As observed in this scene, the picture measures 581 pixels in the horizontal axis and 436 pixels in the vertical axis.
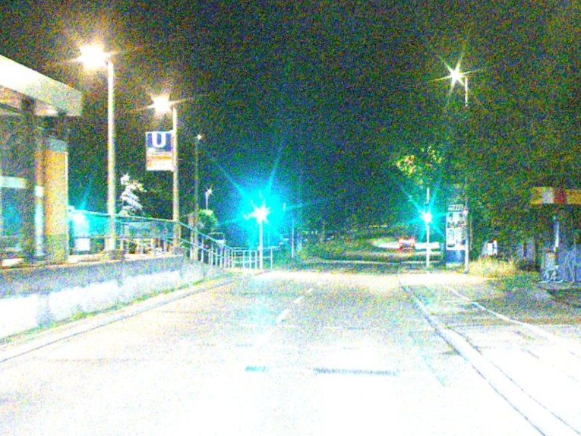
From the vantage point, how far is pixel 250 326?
2181 cm

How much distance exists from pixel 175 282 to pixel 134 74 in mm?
40411

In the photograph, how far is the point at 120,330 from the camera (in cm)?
2040

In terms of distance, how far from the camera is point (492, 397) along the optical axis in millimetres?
12382

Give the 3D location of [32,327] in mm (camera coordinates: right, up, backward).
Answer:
(-3809, -1549, -18326)

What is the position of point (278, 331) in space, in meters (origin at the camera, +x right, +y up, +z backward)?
(-0.20, -1.81, -20.60)

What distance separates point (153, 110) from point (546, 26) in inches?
1528

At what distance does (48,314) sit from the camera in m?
19.4

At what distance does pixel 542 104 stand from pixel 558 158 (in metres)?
1.49

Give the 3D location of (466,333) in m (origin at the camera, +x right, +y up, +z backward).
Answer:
(2.79, -1.74, -19.27)

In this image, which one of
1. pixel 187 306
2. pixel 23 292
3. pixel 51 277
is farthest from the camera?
pixel 187 306

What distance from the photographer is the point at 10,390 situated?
40.9ft

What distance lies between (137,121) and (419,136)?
1883 cm

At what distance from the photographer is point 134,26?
242 feet

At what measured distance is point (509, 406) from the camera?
38.5 ft

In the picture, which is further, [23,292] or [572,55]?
[572,55]

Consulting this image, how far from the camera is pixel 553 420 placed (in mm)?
10126

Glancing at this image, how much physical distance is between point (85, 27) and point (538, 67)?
139ft

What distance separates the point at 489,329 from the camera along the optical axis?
19741mm

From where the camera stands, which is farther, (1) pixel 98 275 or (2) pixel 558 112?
(2) pixel 558 112

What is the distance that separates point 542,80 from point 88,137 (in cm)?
4140

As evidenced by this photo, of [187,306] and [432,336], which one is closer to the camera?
[432,336]

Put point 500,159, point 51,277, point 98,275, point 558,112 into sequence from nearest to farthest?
1. point 51,277
2. point 98,275
3. point 558,112
4. point 500,159
